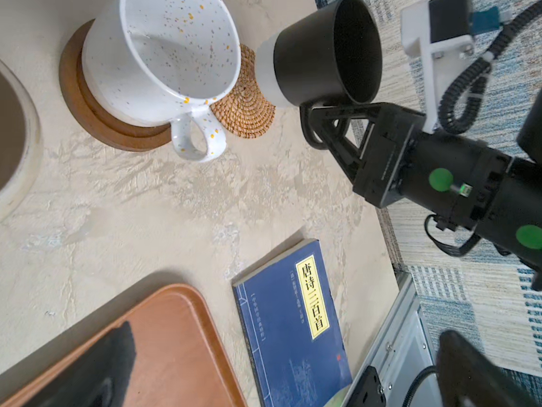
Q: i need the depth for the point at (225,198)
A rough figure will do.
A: The depth is 14 in.
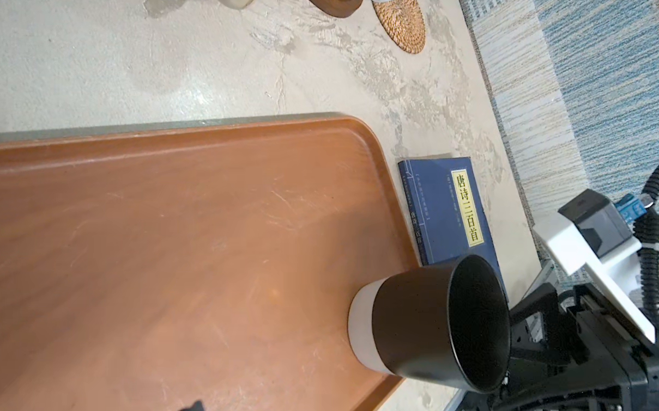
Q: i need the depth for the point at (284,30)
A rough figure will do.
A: The depth is 13 in.
